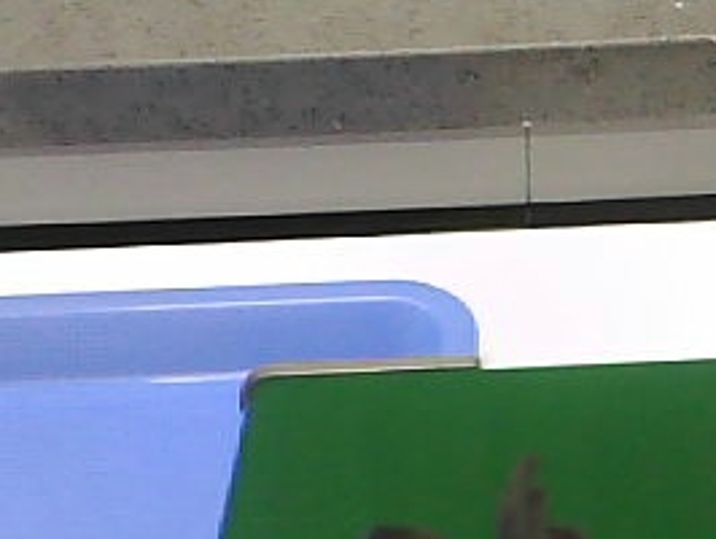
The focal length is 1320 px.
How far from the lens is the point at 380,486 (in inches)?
15.79

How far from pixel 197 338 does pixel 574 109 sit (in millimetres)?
192

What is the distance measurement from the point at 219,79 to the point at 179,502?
192 mm

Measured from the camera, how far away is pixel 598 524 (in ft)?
1.237

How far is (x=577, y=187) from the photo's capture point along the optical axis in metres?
0.611

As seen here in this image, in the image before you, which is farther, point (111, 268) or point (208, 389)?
point (111, 268)

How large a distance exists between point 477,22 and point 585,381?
0.218 meters

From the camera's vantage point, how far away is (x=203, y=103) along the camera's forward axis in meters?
0.594

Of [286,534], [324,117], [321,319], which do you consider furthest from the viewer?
[324,117]

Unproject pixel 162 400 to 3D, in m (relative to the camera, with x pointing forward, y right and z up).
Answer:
(0.544, -0.079, -0.053)

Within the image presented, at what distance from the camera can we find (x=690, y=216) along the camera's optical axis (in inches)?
24.29

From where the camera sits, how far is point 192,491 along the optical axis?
19.63 inches

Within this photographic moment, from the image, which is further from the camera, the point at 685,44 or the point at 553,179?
the point at 553,179

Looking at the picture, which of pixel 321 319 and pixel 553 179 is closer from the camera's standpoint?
pixel 321 319

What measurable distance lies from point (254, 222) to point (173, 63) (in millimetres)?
93

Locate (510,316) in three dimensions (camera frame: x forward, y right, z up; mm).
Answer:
(567, 66, -20)

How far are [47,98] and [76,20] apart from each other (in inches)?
1.98

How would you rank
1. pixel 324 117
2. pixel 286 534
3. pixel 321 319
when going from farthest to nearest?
1. pixel 324 117
2. pixel 321 319
3. pixel 286 534

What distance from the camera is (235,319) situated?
1.782 feet

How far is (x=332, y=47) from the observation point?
1.904 ft

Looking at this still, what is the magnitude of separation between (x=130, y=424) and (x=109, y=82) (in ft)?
0.507

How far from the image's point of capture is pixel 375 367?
1.446 ft

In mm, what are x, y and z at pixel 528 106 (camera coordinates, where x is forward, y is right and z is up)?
(582, 76, 72)
